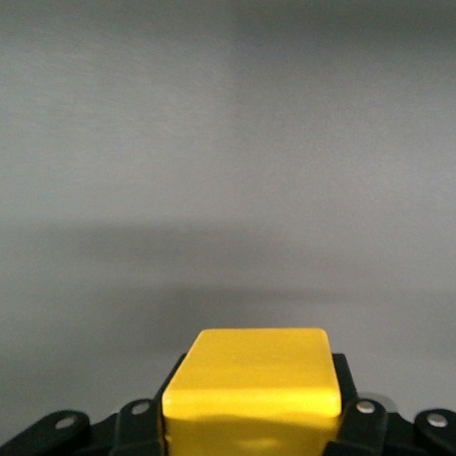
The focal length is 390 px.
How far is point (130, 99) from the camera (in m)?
0.296
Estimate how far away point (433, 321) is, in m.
0.333
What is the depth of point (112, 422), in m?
0.113
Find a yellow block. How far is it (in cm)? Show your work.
Pixel: (252, 396)
Edge pixels: (162, 404), (340, 404)
Size in the image = 340 - 162 = 178 px
Physical size ≈ 4.8 cm
Depth = focal length · physical size / size in the image = 390 · 4.8 / 178 = 10.5 cm
